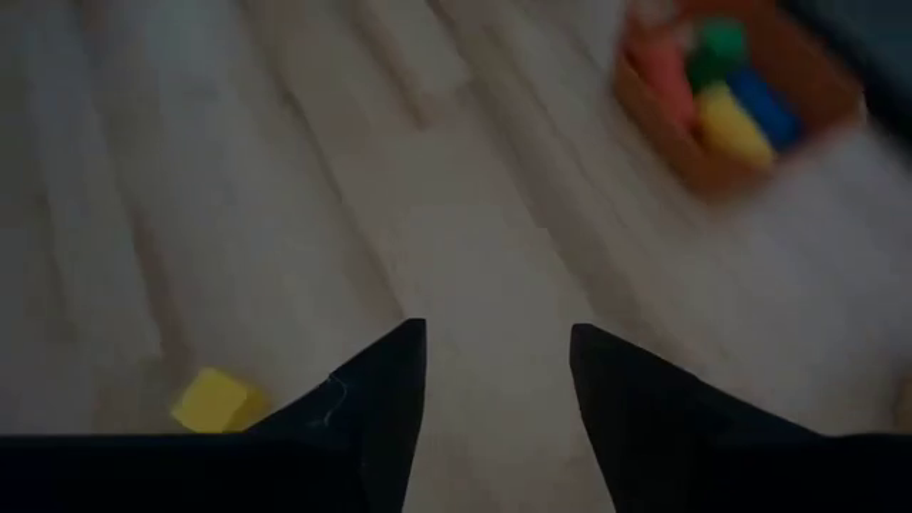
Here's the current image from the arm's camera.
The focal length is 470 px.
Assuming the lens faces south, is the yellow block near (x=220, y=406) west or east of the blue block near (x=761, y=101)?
east
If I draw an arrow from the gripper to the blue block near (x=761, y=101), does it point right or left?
right
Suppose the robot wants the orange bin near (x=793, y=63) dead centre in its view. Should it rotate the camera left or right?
right
